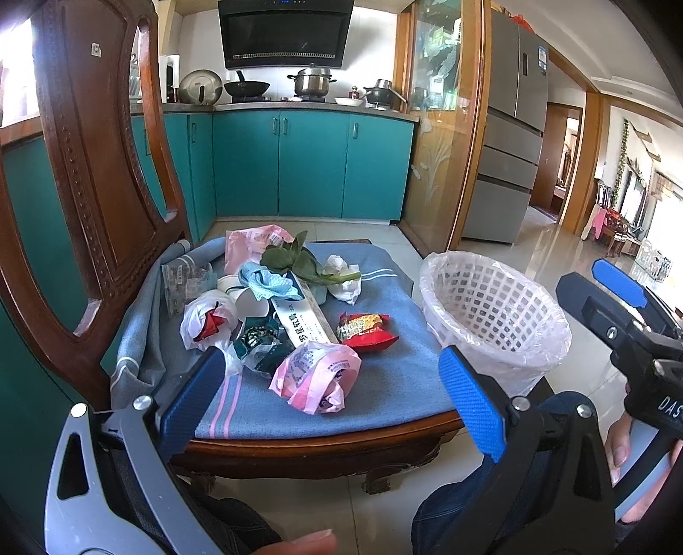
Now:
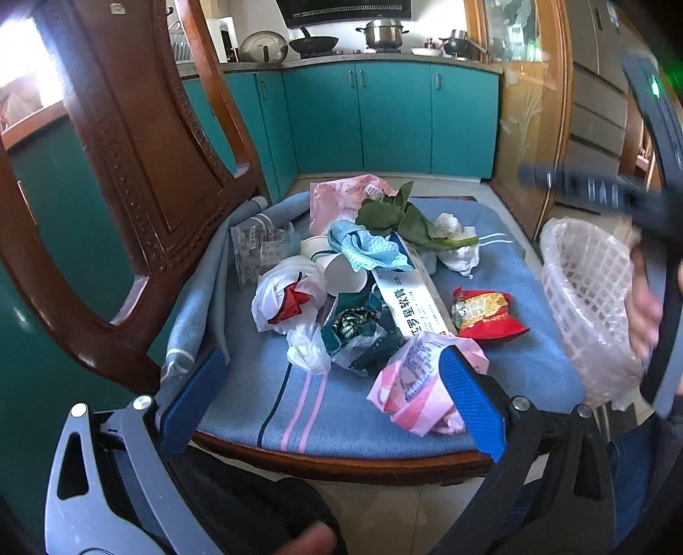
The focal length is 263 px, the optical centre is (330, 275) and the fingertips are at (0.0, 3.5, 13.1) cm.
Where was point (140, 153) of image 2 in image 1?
[98, 195]
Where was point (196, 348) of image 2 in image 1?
[140, 358]
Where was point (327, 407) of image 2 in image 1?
[242, 403]
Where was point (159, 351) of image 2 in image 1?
[109, 362]
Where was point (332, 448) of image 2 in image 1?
[249, 431]
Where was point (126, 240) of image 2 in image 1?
[84, 271]
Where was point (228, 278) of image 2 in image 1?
[160, 308]
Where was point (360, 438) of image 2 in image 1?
[269, 422]
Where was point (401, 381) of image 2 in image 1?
[293, 375]
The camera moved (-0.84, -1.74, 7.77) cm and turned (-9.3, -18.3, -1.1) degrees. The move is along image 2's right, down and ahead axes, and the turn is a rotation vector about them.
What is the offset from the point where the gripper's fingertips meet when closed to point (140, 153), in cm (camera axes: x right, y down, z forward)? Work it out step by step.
In image 1: (98, 195)
Lens distortion: too large to triangulate
Depth by eye ≈ 18.8 cm
Right of the camera ≈ -18.8 cm
Down from the camera ≈ -12.0 cm
Offset = (right, down, depth) - fingertips = (-18.8, -12.0, 18.8) - (0.0, 3.5, 13.1) = (-18.8, -15.5, 5.7) cm
Between the fingers? no
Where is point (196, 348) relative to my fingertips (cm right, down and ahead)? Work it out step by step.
In image 1: (140, 358)
Lens distortion: too large to triangulate
Depth by eye ≈ 19.2 cm
Right of the camera ≈ -11.1 cm
Down from the camera ≈ 6.1 cm
Offset = (right, down, depth) - fingertips = (-11.1, 6.1, 19.2) - (0.0, 3.5, 13.1) = (-11.1, 2.6, 6.1) cm
Between the fingers? no
